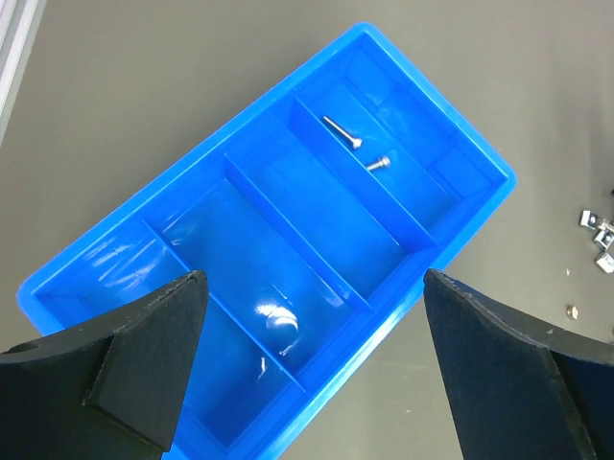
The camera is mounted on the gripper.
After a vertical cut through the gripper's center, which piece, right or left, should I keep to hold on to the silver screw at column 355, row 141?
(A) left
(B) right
B

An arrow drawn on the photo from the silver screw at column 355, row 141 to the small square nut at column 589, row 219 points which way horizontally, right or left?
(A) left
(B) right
B

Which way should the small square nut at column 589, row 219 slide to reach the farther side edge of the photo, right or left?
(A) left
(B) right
A

